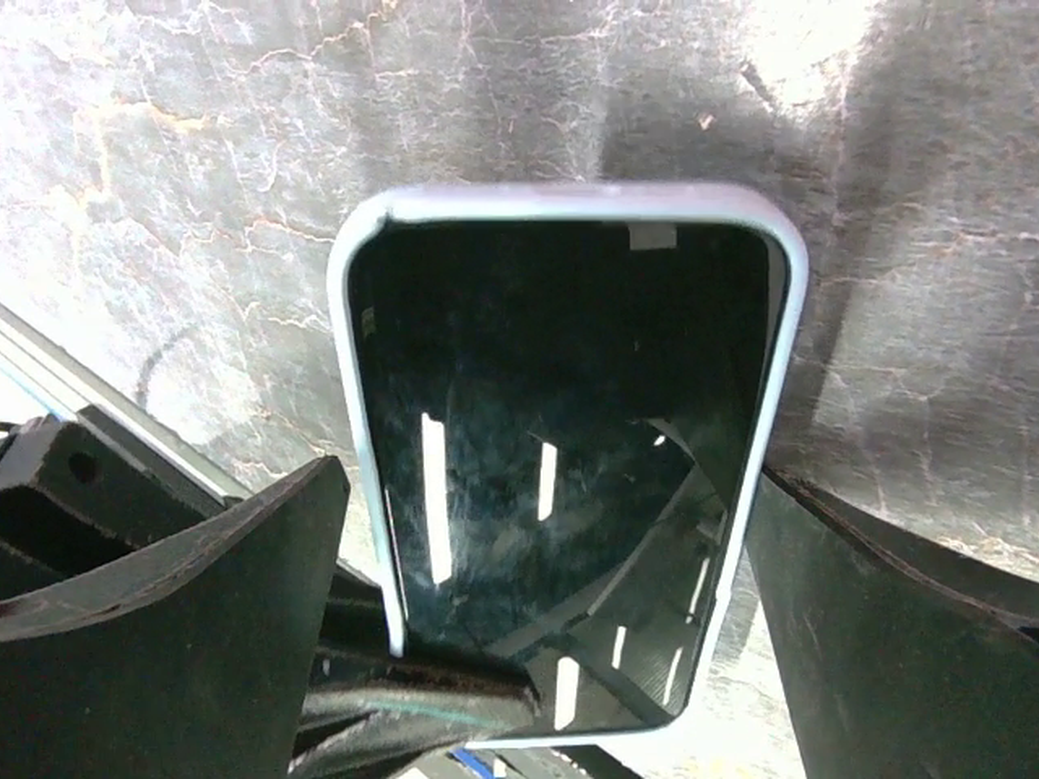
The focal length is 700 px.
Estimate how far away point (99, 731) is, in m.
0.068
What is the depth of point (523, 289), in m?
0.109
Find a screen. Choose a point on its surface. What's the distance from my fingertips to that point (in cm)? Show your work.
Where the fingertips would meet: pixel (541, 474), depth: about 14.9 cm
Screen: pixel (564, 471), depth: about 13.0 cm
Forward = object depth - fingertip depth = 13.0 - 14.9 = -1.9 cm
Right of the fingertips: about 0.5 cm
Down from the fingertips: about -0.3 cm
Total distance = sqrt(forward^2 + right^2 + down^2) = sqrt((-1.9)^2 + 0.5^2 + (-0.3)^2) = 2.0 cm
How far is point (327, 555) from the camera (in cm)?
13.6
